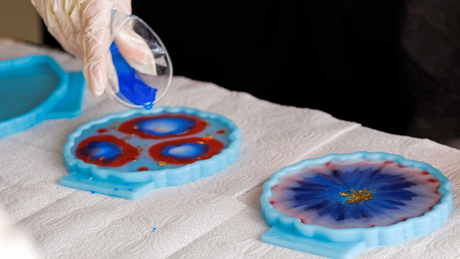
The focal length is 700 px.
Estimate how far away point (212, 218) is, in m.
0.44
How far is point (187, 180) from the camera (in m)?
0.49
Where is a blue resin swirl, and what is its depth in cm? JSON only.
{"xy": [355, 193], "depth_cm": 43.9}
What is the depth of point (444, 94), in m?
0.63
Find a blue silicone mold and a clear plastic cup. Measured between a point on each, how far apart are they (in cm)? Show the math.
Blue silicone mold: at (157, 172), depth ≈ 47.8 cm
Clear plastic cup: at (136, 62), depth ≈ 52.0 cm
Offset across the image ≈ 8.1 cm
Depth offset = 52.0 - 47.8 = 4.2 cm
Distance = sqrt(offset across the image^2 + depth offset^2) = sqrt(8.1^2 + 4.2^2) = 9.1 cm
